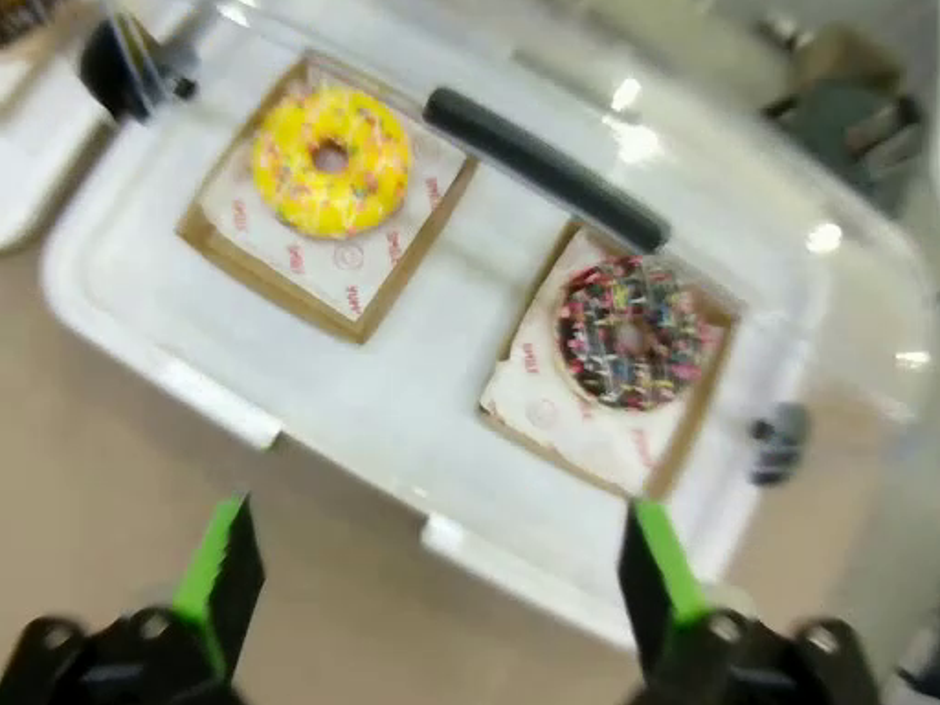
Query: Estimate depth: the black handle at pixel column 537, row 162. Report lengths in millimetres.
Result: 211 mm
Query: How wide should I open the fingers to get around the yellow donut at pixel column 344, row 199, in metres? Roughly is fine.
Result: 0.09 m
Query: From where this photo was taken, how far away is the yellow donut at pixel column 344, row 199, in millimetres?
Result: 374 mm
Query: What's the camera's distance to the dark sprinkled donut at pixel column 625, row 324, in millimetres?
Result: 374 mm
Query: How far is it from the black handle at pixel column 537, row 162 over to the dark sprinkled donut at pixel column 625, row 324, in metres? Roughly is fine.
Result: 0.19 m
